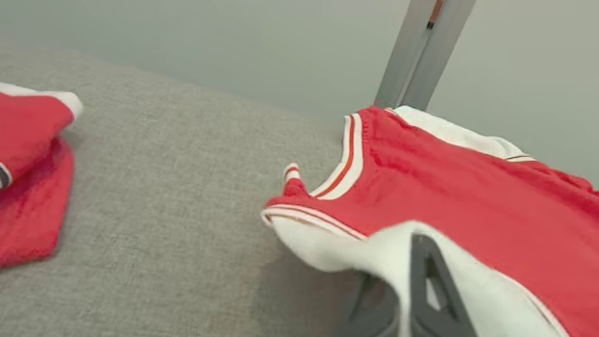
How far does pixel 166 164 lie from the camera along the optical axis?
0.876 feet

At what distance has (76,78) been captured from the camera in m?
0.332

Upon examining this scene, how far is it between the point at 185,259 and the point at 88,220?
45 mm

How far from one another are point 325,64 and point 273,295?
491 millimetres

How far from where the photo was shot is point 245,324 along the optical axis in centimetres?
18.9

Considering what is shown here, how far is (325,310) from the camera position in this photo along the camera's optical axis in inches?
7.99

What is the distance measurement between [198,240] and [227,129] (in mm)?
114

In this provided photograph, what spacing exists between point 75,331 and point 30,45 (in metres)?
0.263

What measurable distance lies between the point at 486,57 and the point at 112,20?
48.2 cm

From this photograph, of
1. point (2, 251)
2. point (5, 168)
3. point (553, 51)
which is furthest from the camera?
point (553, 51)

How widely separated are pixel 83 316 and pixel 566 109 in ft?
2.267

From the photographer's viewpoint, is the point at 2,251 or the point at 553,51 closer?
the point at 2,251

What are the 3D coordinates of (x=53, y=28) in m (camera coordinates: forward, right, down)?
(0.653, -0.299, -0.170)

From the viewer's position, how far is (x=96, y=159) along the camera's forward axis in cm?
25.6

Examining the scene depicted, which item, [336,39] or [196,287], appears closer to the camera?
[196,287]

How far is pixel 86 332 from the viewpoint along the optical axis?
173 millimetres

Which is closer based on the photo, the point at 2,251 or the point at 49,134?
the point at 2,251

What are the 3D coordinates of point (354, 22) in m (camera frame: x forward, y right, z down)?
(0.623, 0.072, -0.187)

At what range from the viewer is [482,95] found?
2.164 ft

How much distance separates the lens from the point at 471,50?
2.062 ft

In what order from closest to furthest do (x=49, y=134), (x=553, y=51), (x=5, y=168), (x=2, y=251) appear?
(x=2, y=251)
(x=5, y=168)
(x=49, y=134)
(x=553, y=51)

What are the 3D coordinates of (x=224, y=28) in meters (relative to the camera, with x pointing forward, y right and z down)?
(0.638, -0.090, -0.174)

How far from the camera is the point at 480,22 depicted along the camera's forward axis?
610 mm
